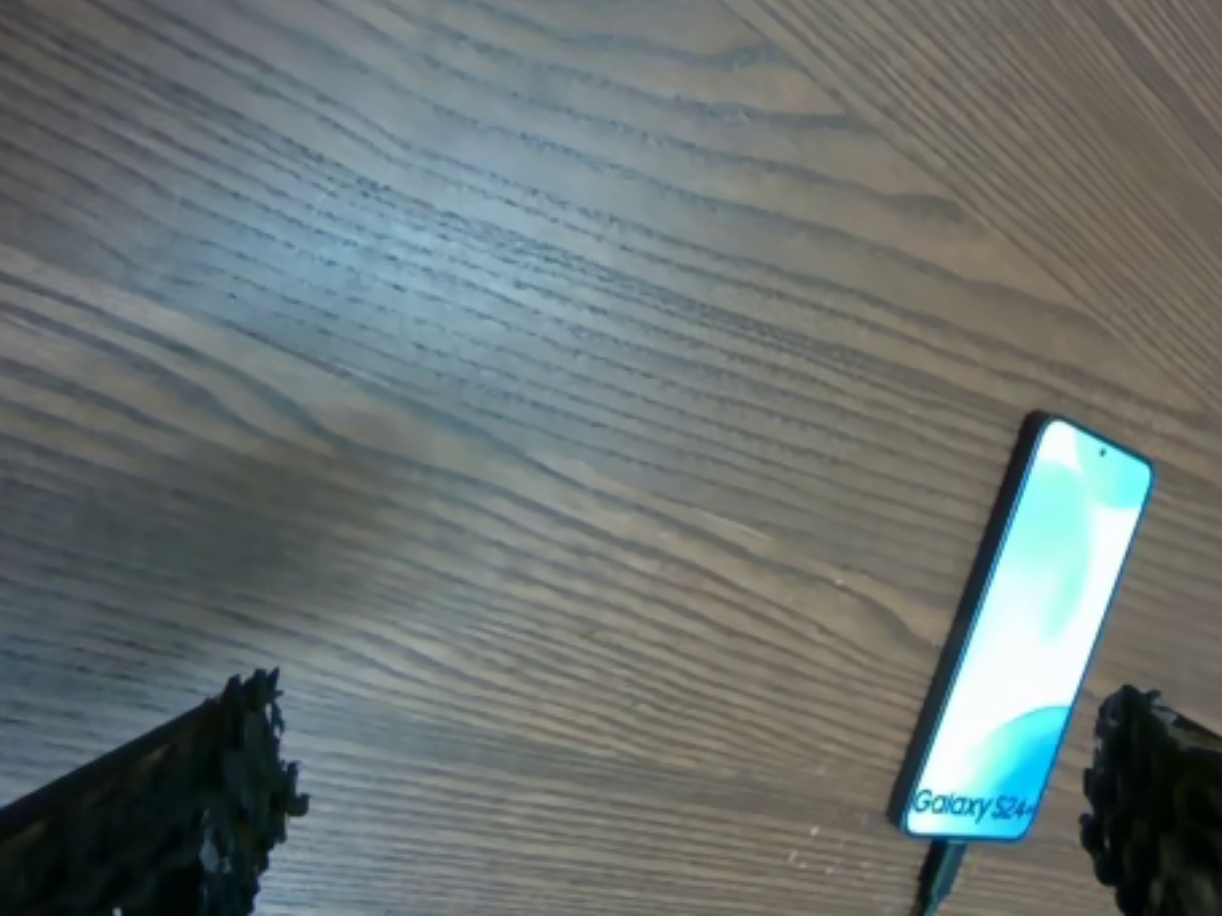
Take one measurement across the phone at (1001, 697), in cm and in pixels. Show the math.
Actual span ≈ 15.7 cm
Edges: (951, 840), (1095, 435)
Apparent span = √((1095 - 951)² + (840 - 435)²) = 430 px
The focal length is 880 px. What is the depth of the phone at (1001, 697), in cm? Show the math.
Distance = focal length × actual span / apparent span = 880 × 15.7 / 430 = 32.1 cm
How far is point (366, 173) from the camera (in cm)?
18.4
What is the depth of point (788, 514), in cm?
25.9
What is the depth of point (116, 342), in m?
0.166
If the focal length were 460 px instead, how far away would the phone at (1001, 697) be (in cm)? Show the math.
Distance = focal length × actual span / apparent span = 460 × 15.7 / 430 = 16.8 cm
